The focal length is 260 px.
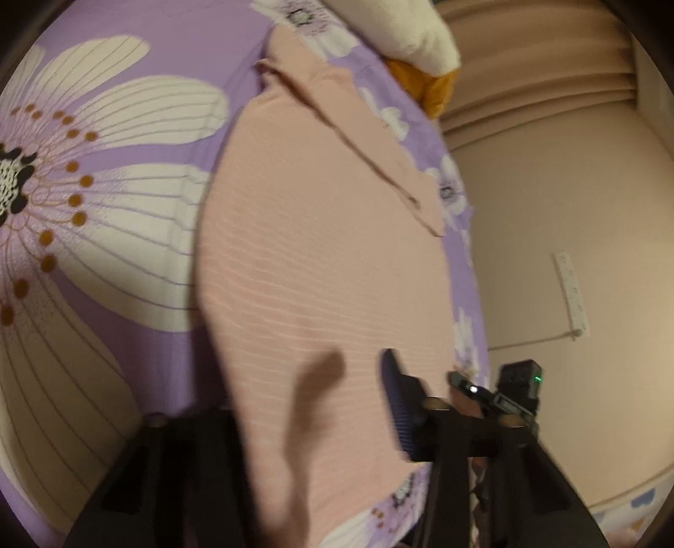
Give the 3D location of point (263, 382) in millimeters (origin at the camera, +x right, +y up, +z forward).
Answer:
(-31, -39, 103)

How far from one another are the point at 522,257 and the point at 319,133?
3.931ft

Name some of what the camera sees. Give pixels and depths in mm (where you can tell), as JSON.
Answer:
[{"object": "purple flowered bedsheet", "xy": [126, 350], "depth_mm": 68}, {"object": "pink ribbed garment", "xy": [319, 235], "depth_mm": 172}, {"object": "white power strip", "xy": [573, 295]}]

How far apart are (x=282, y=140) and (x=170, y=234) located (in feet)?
0.370

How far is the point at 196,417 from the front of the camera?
7.2 centimetres

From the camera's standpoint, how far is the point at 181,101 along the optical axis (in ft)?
0.338

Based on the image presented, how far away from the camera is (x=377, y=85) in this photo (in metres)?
0.404

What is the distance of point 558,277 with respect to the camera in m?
0.859

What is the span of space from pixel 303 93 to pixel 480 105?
1511 millimetres

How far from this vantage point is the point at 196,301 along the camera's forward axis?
0.097m

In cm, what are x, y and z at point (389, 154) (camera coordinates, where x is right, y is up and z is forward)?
(8.5, 21.6, 37.1)

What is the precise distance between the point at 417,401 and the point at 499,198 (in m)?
1.455

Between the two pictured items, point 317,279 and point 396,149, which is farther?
point 396,149

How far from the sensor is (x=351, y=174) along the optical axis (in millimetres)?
239

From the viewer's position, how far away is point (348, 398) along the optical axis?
0.152 m

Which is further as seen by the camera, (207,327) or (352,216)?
(352,216)

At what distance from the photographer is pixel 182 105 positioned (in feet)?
0.340

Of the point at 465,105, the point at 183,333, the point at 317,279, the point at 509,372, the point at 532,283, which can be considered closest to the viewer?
the point at 183,333
